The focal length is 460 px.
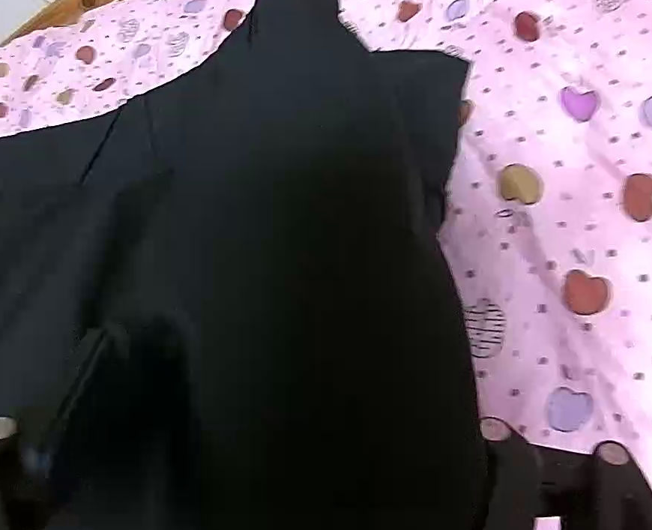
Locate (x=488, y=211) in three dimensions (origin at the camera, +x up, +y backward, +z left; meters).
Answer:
(0.019, -0.171, -0.063)

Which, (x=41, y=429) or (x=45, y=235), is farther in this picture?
(x=45, y=235)

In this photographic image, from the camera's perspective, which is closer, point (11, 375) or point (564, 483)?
point (564, 483)

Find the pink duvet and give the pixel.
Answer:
(650, 129)

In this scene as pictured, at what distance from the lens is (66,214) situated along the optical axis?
144mm

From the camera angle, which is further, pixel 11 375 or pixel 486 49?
pixel 486 49

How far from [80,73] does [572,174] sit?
373mm

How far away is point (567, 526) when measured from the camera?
75 millimetres

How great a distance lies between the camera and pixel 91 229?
0.461ft

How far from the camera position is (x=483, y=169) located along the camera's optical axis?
178 millimetres

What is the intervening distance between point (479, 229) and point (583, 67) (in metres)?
0.09

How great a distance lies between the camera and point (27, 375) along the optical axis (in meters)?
0.12

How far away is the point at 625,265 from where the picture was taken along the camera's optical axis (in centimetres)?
13.7

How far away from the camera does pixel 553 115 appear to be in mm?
167

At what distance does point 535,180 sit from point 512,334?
0.06 m

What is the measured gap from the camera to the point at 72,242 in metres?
0.14

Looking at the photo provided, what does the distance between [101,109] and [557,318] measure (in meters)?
0.33

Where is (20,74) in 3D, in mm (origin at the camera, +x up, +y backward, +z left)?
(182, -348, 289)
